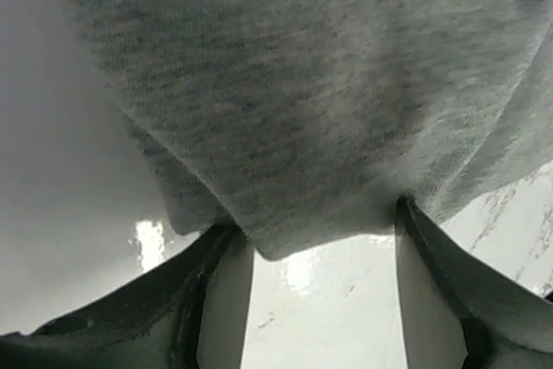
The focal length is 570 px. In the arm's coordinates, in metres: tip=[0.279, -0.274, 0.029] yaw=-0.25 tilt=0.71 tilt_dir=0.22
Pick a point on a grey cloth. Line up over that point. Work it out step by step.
Grey cloth: pixel (346, 6)
Spot straight below the gripper: (321, 219)
Gap right in the picture ≈ 0.006 m
Gap up in the picture ≈ 0.057 m
Picture right, in the arm's axes = (cos(yaw), sin(yaw)) = (cos(-0.25), sin(-0.25)) = (0.969, -0.247)
Picture up, in the arm's axes = (-sin(yaw), cos(yaw)) = (0.247, 0.969)
Move = gap right × picture right + gap up × picture up = 0.006 × (0.969, -0.247) + 0.057 × (0.247, 0.969) = (0.020, 0.054) m
Goal = tip + move = (0.279, -0.274) + (0.020, 0.054) = (0.299, -0.220) m
Distance to move = √(0.020² + 0.054²) = 0.058 m
Lined up before moving (within 0.02 m)? 0.058 ≥ 0.02, so no
